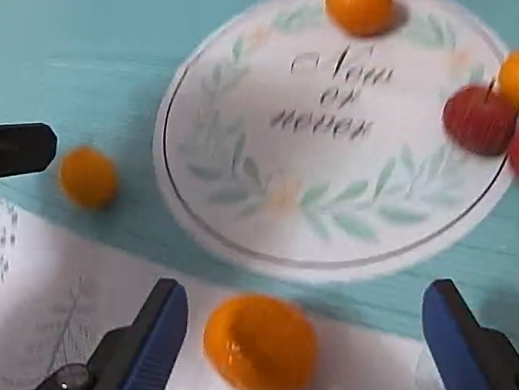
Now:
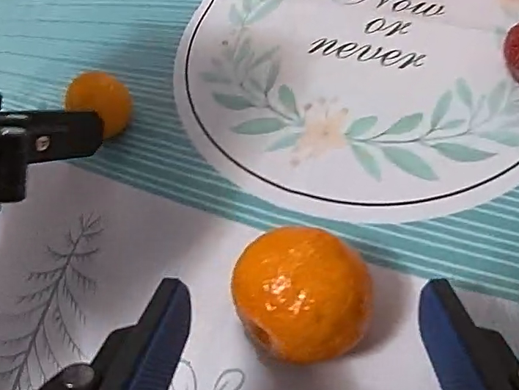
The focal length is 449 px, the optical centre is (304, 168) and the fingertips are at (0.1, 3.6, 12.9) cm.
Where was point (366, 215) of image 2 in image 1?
[317, 274]
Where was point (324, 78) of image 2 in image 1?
[283, 148]
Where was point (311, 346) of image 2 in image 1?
[275, 383]
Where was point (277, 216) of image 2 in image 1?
[243, 275]
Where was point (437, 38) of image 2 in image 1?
[385, 105]
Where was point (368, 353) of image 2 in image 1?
out of view
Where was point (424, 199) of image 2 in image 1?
[367, 258]
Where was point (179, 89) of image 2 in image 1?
[158, 161]
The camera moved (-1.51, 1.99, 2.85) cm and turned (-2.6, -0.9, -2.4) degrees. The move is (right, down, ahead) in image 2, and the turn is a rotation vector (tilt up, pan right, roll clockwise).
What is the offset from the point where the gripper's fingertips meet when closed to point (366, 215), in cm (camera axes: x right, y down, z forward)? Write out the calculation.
In image 1: (317, 274)
Lens distortion: small
Without the rotation = (317, 274) rotated by (2.6, 0.9, 2.4) degrees = (320, 253)
Parallax in x = 320 - 366 = -46 px
Pixels from centre = 320 - 304 = 16 px
Depth = (focal length * move right - pixels from centre * move ahead) / parallax = (449 * (-1.51) - 16 * 2.85) / (-46) = (-677.99 - 45.6) / (-46) = -723.59 / (-46) = 15.7 cm
Right of the camera = (x - centre x) * depth / focal length = (366 - 304) * 15.7 / 449 = 2.2 cm
Down from the camera = (y - centre y) * depth / focal length = (215 - 168) * 15.7 / 449 = 1.6 cm
From the fingertips = (right, down, depth) - fingertips = (2.2, 1.6, 15.7) - (0.1, 3.6, 12.9) = (2.1, -2.0, 2.8) cm
Between the fingers? no
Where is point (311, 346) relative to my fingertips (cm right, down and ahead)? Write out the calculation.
In image 1: (275, 383)
Lens distortion: too large to triangulate
Estimated depth ≈ 11.1 cm
Right of the camera ≈ 0.2 cm
Down from the camera ≈ 4.7 cm
From the fingertips = (right, down, depth) - fingertips = (0.2, 4.7, 11.1) - (0.1, 3.6, 12.9) = (0.1, 1.1, -1.8) cm
Between the fingers? yes
